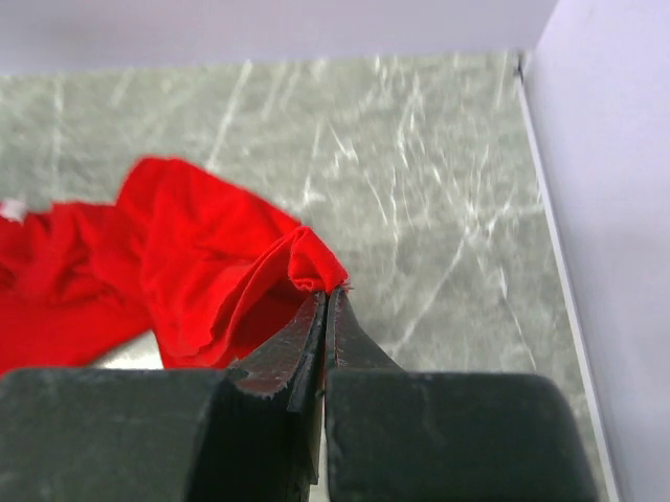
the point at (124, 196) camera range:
42.6 cm
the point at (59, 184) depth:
46.4 cm
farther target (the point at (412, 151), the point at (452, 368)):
The point at (412, 151)
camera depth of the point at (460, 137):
47.2 cm
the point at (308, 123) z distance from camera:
48.3 cm
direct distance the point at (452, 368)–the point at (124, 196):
37.3 cm
